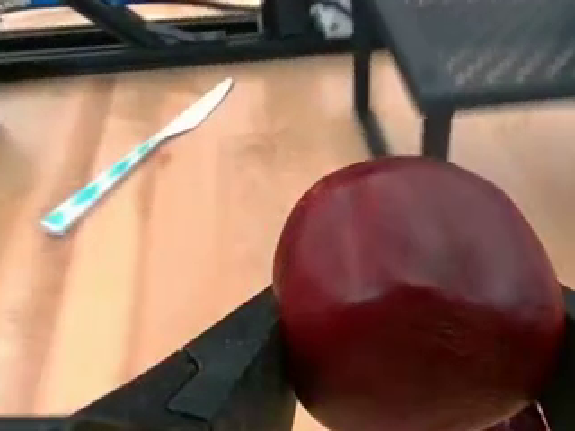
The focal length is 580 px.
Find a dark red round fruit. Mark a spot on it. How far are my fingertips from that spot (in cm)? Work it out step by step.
Where the fingertips would meet: at (409, 299), depth ~ 10.9 cm
Dark red round fruit: at (419, 293), depth ~ 7.8 cm
Forward = object depth - fingertip depth = 7.8 - 10.9 = -3.1 cm
Right of the fingertips ~ -0.2 cm
Down from the fingertips ~ -0.6 cm
Total distance = sqrt(forward**2 + right**2 + down**2) = sqrt((-3.1)**2 + (-0.2)**2 + (-0.6)**2) = 3.2 cm
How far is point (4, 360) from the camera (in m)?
0.32
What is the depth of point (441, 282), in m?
0.08
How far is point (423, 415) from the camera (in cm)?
8.7
